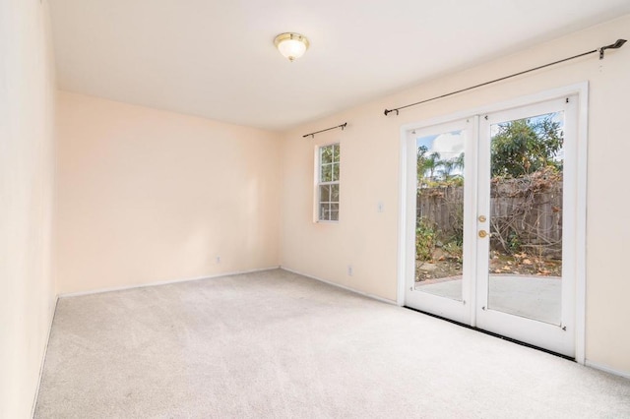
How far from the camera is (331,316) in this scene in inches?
132

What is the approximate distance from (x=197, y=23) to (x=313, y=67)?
113 cm

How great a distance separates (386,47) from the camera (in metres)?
2.74

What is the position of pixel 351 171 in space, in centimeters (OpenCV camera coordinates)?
(50, -51, 437)

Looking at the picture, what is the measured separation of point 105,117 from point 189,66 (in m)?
1.77

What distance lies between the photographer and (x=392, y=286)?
12.6ft

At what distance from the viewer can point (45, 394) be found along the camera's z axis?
1919mm

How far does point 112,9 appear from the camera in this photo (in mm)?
2264

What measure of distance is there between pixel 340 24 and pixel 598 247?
2502mm

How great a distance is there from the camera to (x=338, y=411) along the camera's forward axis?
1.80 meters

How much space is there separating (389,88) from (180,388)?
341cm

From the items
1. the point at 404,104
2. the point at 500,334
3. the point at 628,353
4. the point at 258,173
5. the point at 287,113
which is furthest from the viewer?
the point at 258,173

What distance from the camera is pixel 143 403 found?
1852 millimetres

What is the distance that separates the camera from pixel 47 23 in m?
2.31

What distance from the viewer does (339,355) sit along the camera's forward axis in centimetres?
248

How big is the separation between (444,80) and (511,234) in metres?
1.67

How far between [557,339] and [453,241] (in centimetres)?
115

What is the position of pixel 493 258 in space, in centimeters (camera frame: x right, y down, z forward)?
(165, 45, 299)

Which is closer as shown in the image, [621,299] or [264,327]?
[621,299]

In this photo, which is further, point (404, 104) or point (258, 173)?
point (258, 173)

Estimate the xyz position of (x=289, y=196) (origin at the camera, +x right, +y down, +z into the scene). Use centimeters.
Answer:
(-44, -23, 566)

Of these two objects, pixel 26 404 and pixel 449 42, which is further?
pixel 449 42

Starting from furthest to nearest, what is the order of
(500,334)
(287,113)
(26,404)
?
(287,113)
(500,334)
(26,404)
